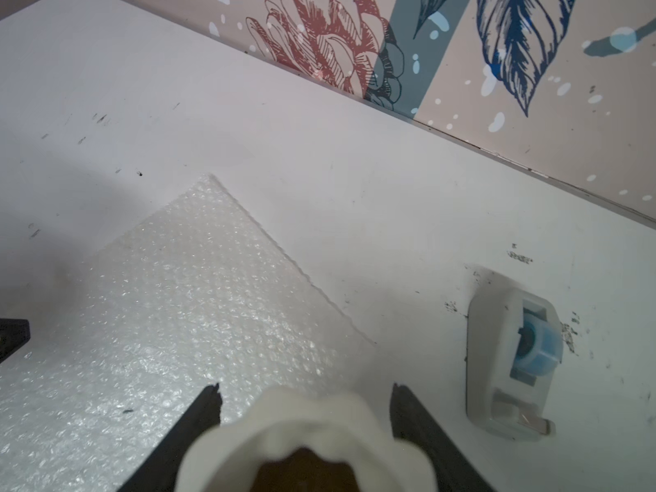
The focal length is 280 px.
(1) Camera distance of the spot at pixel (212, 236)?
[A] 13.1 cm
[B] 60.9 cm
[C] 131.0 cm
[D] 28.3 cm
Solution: D
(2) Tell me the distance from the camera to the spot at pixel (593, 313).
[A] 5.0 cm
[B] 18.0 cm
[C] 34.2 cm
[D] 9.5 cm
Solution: C
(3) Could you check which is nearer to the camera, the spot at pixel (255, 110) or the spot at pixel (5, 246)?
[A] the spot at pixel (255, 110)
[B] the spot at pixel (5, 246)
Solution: B
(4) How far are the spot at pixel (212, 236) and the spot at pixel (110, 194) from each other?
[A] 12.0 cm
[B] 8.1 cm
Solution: A
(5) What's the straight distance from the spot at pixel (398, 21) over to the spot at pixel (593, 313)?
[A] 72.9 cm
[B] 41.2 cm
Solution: B
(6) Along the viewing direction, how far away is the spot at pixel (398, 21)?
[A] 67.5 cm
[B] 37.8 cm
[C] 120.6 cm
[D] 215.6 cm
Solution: B
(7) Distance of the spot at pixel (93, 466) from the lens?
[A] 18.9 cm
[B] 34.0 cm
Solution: A
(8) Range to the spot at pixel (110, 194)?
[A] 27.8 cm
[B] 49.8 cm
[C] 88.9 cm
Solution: A
